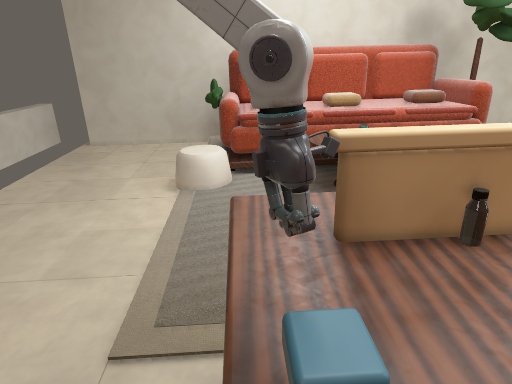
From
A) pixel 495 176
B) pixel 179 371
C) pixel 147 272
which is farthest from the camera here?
pixel 147 272

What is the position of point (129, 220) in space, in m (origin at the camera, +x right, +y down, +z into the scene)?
(-0.971, 0.219, 2.605)

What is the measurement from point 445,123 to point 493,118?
249.9cm

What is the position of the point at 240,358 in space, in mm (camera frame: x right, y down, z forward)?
(-21, 225, 458)

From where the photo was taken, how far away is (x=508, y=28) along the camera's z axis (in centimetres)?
381.1

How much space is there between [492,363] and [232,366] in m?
0.34

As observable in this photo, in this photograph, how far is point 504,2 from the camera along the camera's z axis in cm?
340.5

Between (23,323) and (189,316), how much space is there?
780 mm

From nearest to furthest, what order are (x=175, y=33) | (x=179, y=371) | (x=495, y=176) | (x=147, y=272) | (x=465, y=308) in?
1. (x=465, y=308)
2. (x=495, y=176)
3. (x=179, y=371)
4. (x=147, y=272)
5. (x=175, y=33)

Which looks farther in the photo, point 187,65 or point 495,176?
point 187,65

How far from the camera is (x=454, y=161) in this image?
0.69m

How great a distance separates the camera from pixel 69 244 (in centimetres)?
227.7

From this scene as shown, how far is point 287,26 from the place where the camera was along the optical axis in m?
0.34

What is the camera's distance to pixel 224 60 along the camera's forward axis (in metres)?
4.75

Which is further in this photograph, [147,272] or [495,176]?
[147,272]

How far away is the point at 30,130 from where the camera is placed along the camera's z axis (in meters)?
4.60

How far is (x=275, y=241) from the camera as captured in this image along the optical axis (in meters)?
0.75

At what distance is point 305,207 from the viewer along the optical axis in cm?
40.7

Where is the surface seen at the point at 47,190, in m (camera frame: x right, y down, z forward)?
(-2.019, -0.015, 3.287)

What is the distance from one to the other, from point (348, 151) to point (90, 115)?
506.9 cm

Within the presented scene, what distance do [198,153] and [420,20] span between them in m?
3.81

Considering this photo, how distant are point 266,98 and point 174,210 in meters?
2.44
